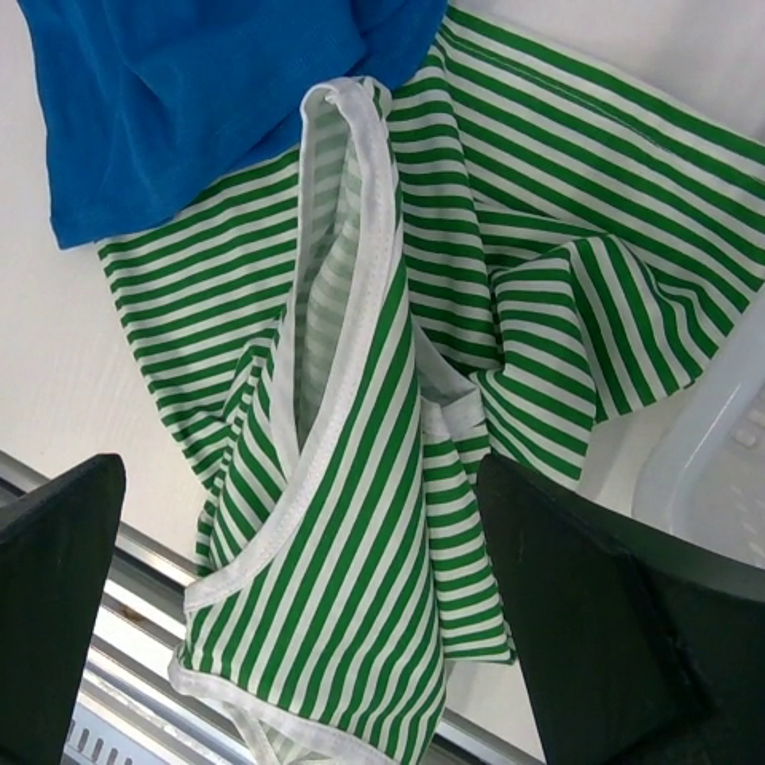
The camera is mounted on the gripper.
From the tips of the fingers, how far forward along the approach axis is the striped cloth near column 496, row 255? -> 14.4 cm
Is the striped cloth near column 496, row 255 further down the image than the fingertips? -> no
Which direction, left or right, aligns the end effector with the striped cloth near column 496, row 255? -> right
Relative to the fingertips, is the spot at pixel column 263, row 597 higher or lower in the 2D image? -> lower
